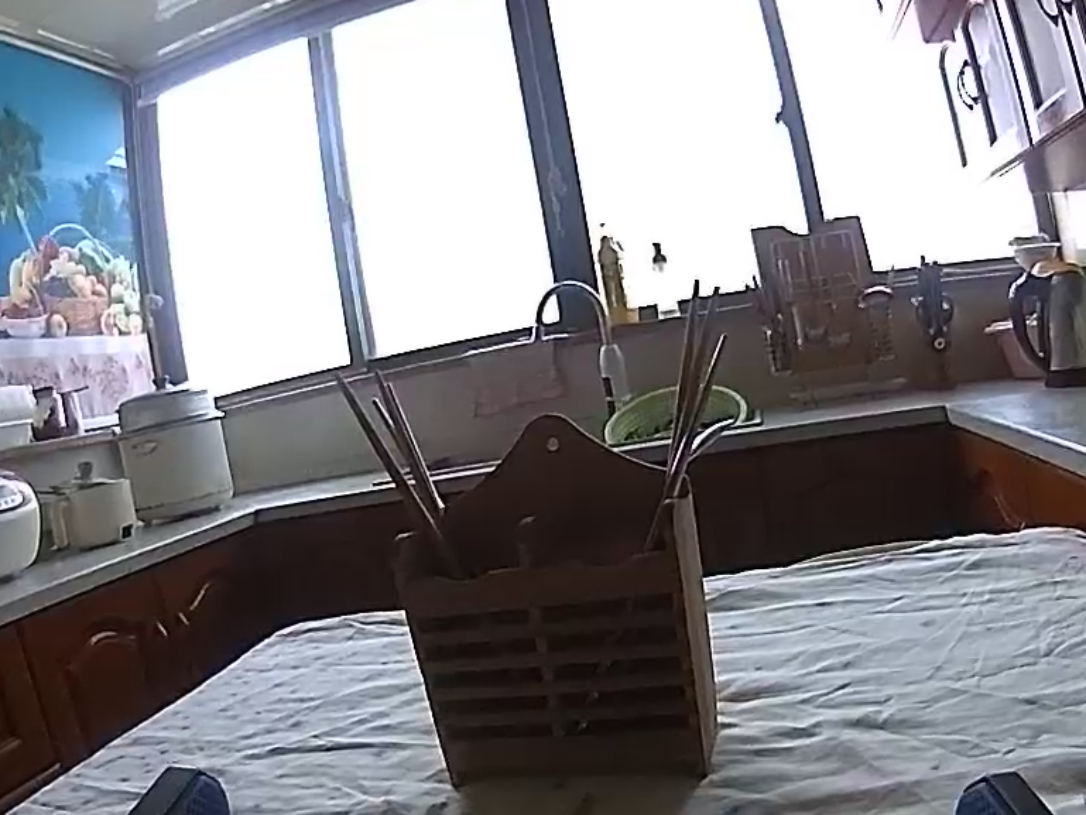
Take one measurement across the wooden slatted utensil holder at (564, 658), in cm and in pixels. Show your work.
True size ~ 19.1 cm
Edge pixels: (532, 423), (572, 774)
Size in pixels = sqrt((572 - 532)**2 + (774 - 423)**2) = 353 px
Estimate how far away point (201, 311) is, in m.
2.563
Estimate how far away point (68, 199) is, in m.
2.110
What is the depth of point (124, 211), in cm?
238.2
